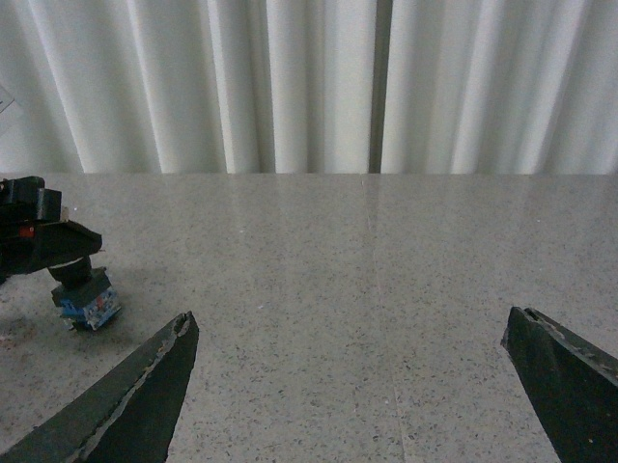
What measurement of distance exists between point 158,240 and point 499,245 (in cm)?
39.6

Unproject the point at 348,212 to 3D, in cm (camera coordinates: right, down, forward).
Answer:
(5.1, -3.1, 51.3)

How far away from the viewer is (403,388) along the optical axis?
0.886ft

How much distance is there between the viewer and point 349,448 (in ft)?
0.766

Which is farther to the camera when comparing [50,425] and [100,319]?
[100,319]

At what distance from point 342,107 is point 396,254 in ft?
0.966

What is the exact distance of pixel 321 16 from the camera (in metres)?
0.555

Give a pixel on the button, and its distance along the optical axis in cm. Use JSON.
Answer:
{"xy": [85, 298], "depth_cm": 29.0}

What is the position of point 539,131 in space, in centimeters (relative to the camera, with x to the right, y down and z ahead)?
(37.2, -16.9, 61.7)

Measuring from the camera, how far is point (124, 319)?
334 millimetres

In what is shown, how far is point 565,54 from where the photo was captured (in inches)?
21.82

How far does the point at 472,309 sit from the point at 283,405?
0.191 metres

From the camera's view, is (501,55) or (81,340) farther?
(501,55)

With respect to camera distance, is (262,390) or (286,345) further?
(286,345)

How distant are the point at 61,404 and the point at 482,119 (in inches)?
25.18

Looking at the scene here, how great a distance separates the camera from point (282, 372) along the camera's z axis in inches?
11.12

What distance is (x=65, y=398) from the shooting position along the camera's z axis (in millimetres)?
266

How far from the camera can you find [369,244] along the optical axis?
44.2cm
